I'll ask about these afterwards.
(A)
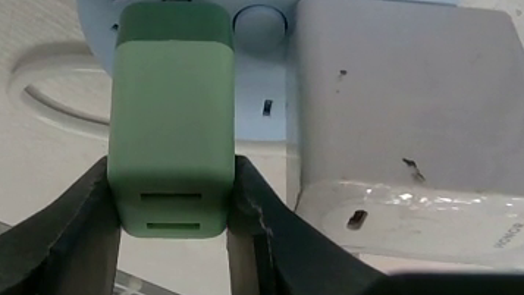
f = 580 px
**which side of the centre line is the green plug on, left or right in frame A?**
Left.

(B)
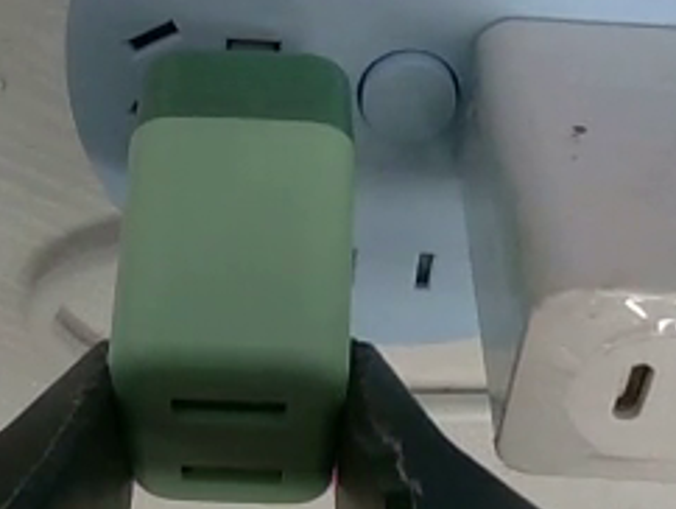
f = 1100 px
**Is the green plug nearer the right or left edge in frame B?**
Left.

